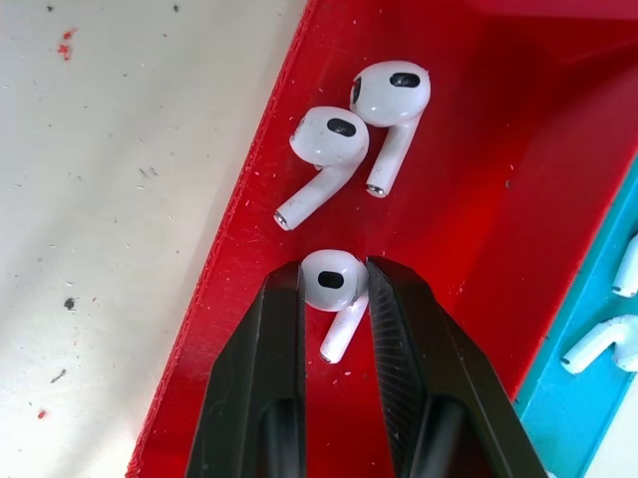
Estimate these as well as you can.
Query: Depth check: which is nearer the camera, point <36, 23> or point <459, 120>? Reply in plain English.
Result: Point <36, 23> is the nearer one.
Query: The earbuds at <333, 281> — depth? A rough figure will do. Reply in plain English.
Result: Looks like 0.10 meters.
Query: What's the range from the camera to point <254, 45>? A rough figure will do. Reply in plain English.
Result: Maybe 0.11 meters.
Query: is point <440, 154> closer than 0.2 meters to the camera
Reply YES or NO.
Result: YES
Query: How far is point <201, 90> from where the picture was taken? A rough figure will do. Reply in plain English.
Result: About 0.11 meters from the camera.
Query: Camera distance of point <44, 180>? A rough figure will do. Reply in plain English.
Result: Around 0.10 meters.
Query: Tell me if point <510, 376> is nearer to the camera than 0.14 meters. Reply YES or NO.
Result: YES
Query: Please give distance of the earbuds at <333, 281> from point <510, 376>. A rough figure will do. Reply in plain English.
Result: About 0.06 meters, straight-line.
